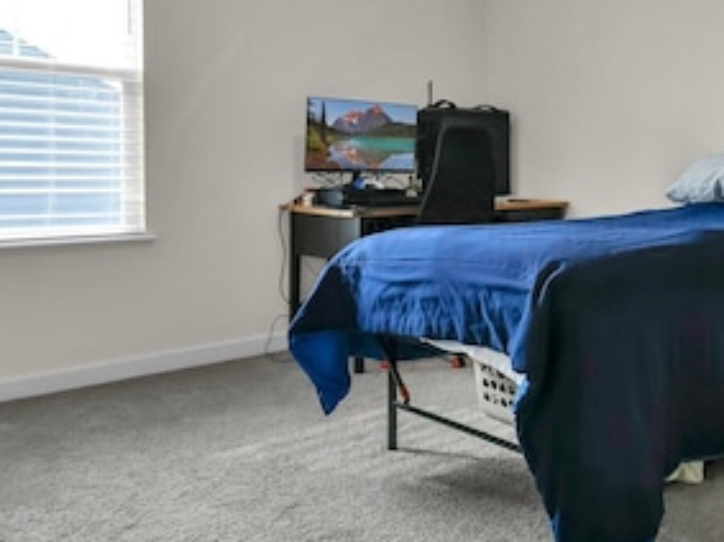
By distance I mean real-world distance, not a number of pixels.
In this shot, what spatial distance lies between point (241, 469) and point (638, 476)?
134cm

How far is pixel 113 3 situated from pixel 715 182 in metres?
2.76

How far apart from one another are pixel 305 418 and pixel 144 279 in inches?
47.5

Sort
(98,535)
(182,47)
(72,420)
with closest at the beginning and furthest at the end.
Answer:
(98,535)
(72,420)
(182,47)

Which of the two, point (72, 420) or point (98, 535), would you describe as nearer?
point (98, 535)

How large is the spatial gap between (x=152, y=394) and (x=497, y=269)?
2060 mm

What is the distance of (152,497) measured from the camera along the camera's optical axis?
7.88ft

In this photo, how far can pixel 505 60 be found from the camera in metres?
4.74

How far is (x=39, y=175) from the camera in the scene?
11.8 ft

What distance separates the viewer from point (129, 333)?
3819 mm

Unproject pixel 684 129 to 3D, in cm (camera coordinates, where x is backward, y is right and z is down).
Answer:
(-367, 162, -72)

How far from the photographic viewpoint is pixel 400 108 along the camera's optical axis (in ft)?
14.7

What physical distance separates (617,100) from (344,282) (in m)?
2.37

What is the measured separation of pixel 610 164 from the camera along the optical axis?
13.5ft

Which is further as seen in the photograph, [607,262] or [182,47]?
[182,47]

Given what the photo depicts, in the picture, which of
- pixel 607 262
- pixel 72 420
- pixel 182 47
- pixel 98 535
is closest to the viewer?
pixel 607 262

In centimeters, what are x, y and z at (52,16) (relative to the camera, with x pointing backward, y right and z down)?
(-357, -126, -108)

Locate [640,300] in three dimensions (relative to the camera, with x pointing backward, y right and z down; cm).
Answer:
(-170, 64, 7)

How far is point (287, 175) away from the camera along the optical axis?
4207mm

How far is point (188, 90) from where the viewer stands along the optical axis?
153 inches

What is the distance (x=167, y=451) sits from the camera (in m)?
2.79

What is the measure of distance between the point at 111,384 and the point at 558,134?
2643 millimetres

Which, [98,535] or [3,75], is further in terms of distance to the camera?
[3,75]
